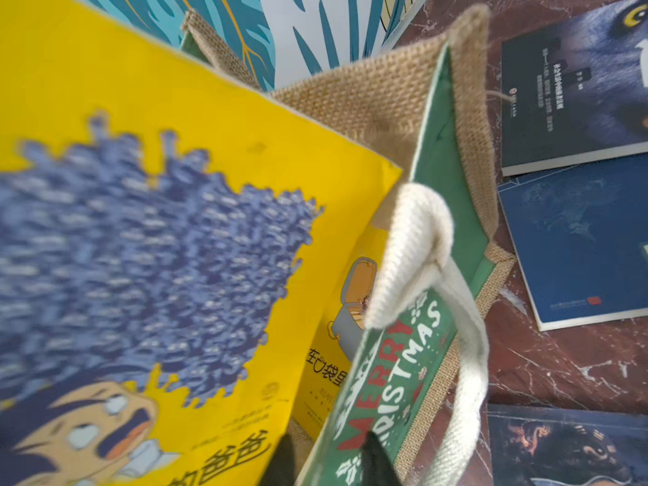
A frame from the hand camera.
finger-to-canvas bag near (378,98) gap = 4.5 inches.
wrist image vertical delta from the tool axis to the labelled book near (645,75) = Up by 4.2 inches.
approach-axis distance from the gripper tips to the labelled book near (645,75) = 8.9 inches.
